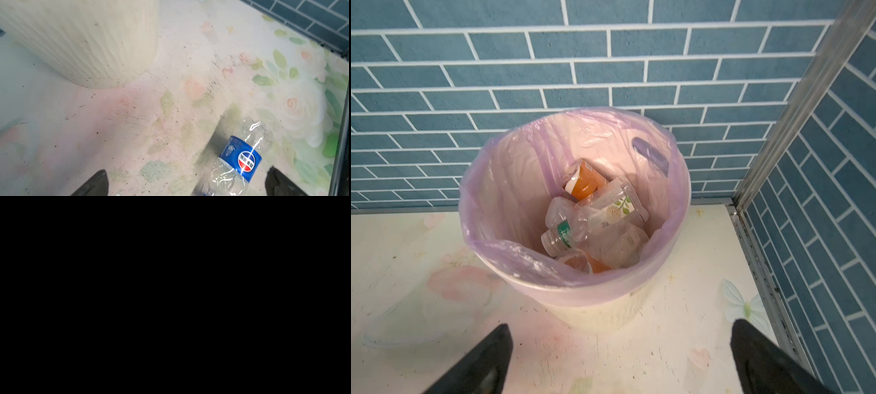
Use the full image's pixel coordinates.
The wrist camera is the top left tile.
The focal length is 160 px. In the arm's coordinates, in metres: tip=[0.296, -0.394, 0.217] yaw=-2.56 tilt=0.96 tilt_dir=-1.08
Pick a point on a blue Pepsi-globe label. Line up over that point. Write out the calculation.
Blue Pepsi-globe label: pixel (242, 158)
Spot straight below the gripper: (172, 170)
Gap right in the image ~ 0.103 m
Gap up in the image ~ 0.015 m
Image right, in the arm's axes = (cos(yaw), sin(yaw)) = (cos(-2.56), sin(-2.56)) = (-0.836, -0.549)
Image up, in the arm's axes = (-sin(yaw), cos(yaw)) = (0.549, -0.836)
Move = gap right * image right + gap up * image up = 0.103 * (-0.836, -0.549) + 0.015 * (0.549, -0.836) = (-0.078, -0.069) m
Goal = tip + move = (0.296, -0.394) + (-0.078, -0.069) = (0.218, -0.463) m
Distance to move = sqrt((-0.078)**2 + (-0.069)**2) = 0.104 m
Lined up before moving (within 0.02 m)? 0.104 >= 0.02, so no
